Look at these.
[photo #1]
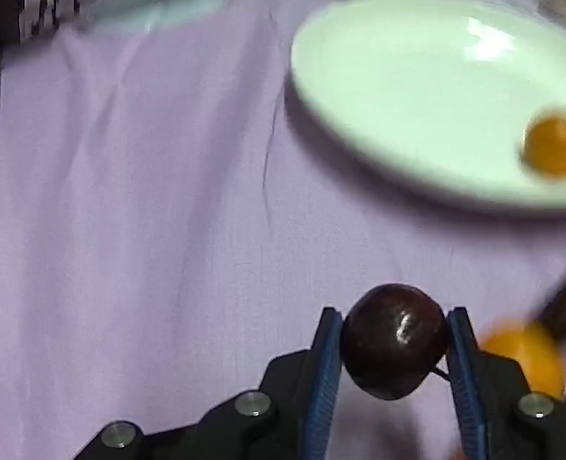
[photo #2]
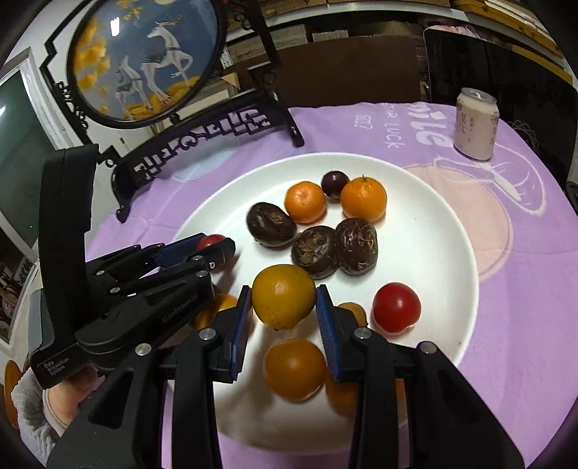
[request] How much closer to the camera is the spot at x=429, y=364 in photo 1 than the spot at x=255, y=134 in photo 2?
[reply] 29.4 cm
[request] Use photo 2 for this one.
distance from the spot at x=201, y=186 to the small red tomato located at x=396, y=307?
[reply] About 32.7 cm
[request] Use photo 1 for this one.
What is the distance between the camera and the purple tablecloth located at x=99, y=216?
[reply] About 23.1 cm
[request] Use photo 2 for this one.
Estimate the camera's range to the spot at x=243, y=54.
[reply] About 79.6 cm
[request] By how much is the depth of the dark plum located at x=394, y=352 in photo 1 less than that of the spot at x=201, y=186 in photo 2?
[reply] 23.0 cm
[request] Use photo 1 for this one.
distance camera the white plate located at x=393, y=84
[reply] About 29.7 cm
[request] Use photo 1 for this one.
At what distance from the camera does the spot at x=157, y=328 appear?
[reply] About 18.8 cm
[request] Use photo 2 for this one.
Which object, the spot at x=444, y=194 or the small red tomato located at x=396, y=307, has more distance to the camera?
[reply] The spot at x=444, y=194
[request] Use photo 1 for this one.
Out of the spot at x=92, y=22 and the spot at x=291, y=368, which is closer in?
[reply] The spot at x=291, y=368
